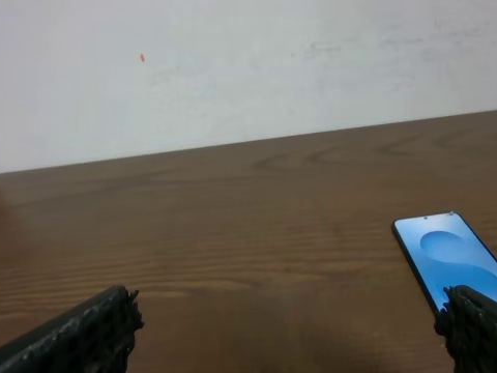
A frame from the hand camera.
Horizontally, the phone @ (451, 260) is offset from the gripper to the right.
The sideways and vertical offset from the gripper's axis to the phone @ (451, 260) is 154 millimeters right and 125 millimeters down.
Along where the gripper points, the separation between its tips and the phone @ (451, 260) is 178 millimeters.
